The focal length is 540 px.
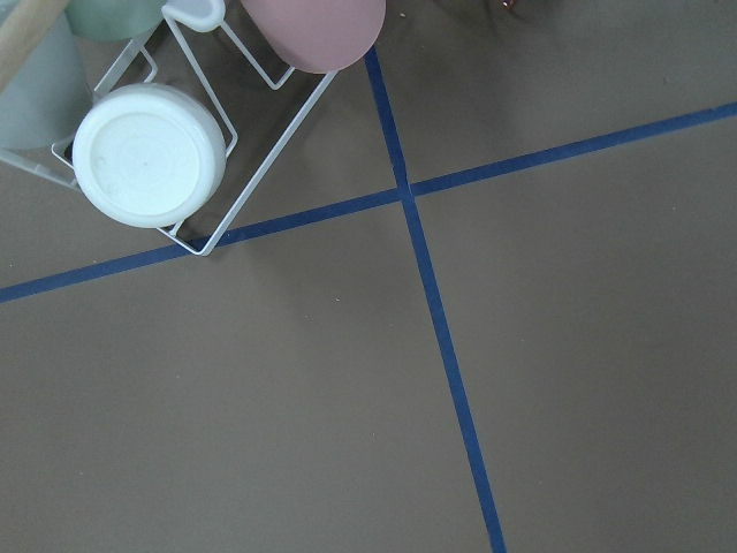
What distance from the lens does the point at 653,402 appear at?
0.389 metres

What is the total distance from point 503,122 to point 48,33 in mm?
288

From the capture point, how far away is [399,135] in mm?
393

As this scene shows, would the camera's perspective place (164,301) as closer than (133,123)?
No

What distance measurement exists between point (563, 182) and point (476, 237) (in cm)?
7.6

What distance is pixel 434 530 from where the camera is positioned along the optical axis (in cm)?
38.7

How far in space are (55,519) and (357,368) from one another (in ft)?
0.804

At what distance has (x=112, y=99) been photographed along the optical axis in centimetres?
22.4

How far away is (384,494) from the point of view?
388mm

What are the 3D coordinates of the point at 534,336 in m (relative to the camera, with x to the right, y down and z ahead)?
(0.121, 0.042, 0.390)

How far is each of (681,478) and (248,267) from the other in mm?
351

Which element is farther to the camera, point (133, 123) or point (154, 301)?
point (154, 301)

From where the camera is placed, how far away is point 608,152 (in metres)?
0.392

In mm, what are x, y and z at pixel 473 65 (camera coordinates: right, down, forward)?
(77, -158, 394)

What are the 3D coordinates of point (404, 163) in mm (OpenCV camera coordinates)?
(26, -85, 392)

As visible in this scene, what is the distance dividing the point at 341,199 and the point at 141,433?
0.734 ft

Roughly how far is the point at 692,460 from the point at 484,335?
0.177 meters

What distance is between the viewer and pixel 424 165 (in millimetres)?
392

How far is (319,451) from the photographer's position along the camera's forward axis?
38.8 cm

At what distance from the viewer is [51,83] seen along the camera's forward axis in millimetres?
280
